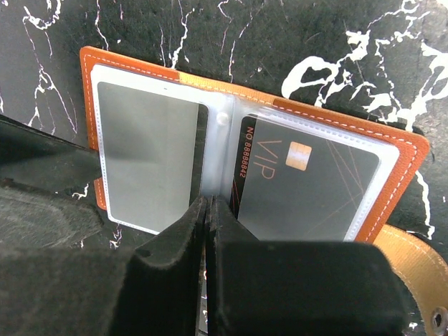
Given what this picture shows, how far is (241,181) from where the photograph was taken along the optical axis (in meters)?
0.129

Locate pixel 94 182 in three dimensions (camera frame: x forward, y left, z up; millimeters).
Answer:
(184, 85, -10)

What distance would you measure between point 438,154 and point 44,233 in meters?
0.148

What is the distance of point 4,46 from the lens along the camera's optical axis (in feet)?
0.537

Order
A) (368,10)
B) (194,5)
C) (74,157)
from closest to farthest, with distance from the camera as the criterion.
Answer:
(368,10), (194,5), (74,157)

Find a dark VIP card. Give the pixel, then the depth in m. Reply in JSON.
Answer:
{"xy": [309, 187], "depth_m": 0.117}

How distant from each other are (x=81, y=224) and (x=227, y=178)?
0.209 feet

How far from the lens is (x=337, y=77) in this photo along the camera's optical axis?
0.103m

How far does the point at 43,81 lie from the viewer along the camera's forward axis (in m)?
0.164

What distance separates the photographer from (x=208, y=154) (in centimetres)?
13.1

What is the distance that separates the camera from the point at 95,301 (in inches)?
1.17

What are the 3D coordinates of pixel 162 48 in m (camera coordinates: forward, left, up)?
(0.125, 0.027, 0.053)

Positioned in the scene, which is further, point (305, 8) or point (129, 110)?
point (129, 110)

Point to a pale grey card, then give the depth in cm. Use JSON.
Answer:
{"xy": [148, 148], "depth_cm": 14.3}

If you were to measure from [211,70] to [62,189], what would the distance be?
108 mm

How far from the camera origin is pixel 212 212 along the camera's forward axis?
0.113 metres

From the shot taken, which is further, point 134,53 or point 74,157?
point 74,157

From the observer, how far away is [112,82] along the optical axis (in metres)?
0.132

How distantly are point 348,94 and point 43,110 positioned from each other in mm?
176
